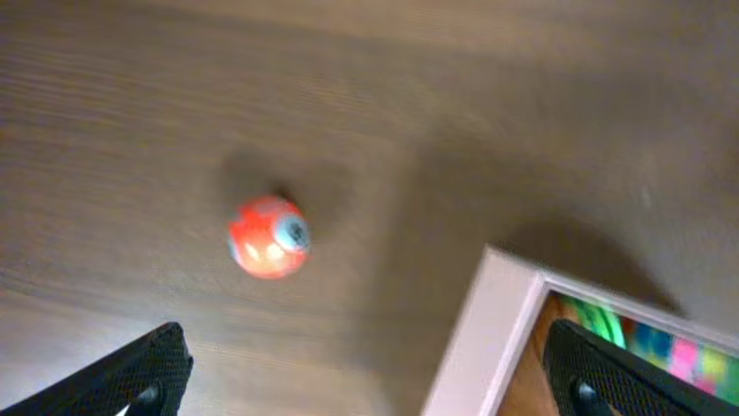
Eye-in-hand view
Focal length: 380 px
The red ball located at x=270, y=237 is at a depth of 0.266 m.
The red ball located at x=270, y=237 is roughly 0.055 m across.
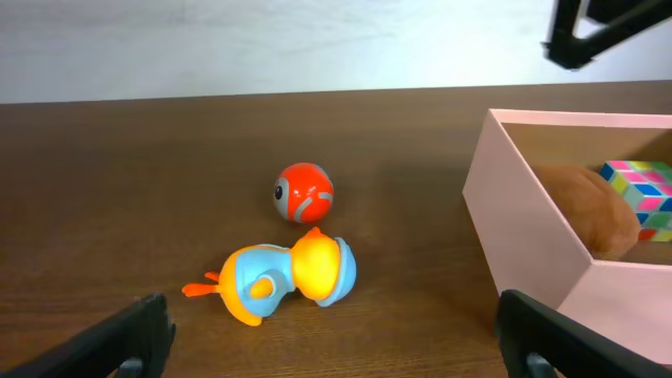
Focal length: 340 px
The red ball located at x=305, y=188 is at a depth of 0.311 m.
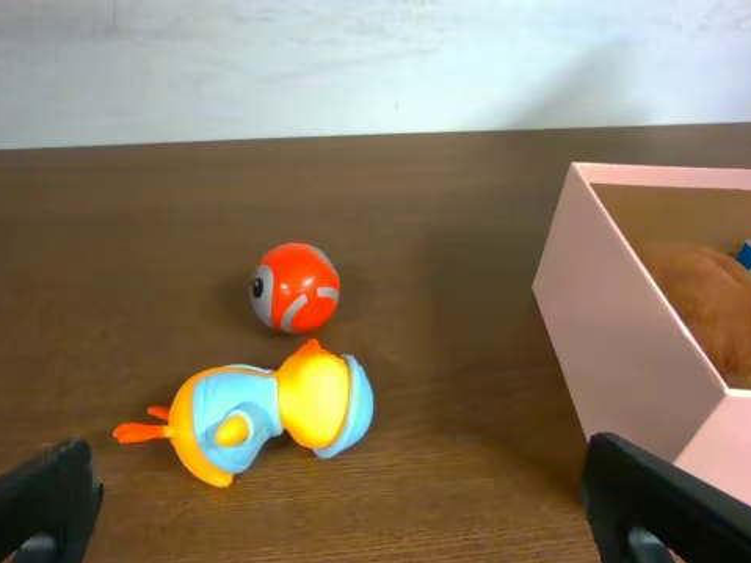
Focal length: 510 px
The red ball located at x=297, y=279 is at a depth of 0.311 m.
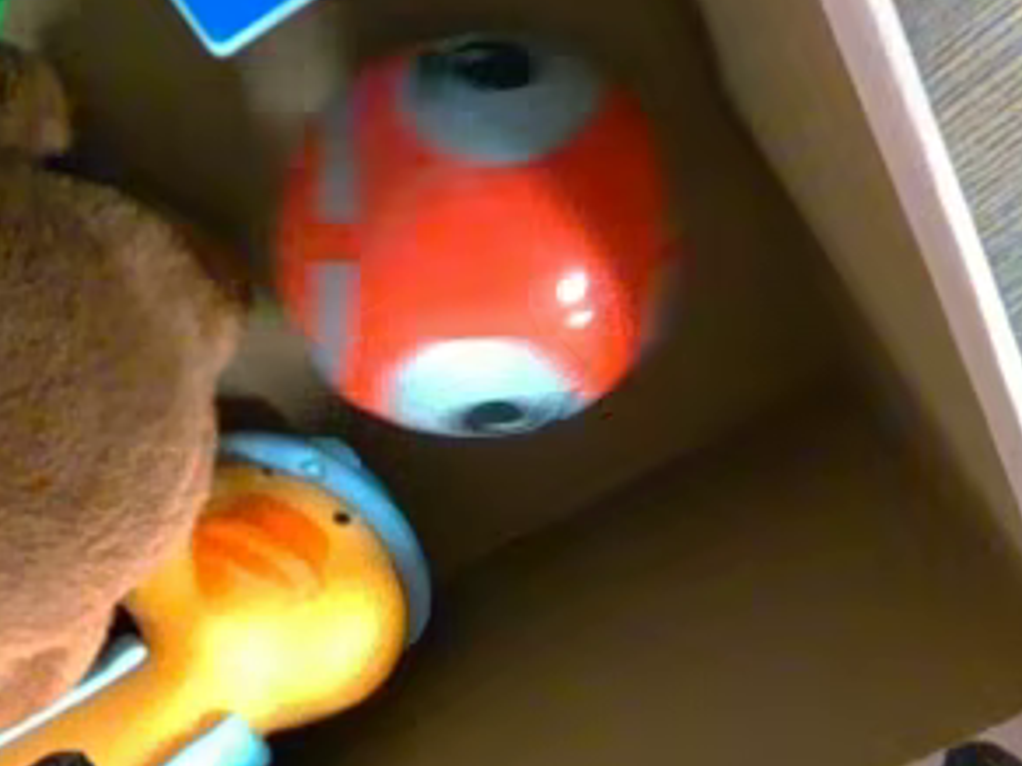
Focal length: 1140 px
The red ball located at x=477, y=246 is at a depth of 0.152 m.
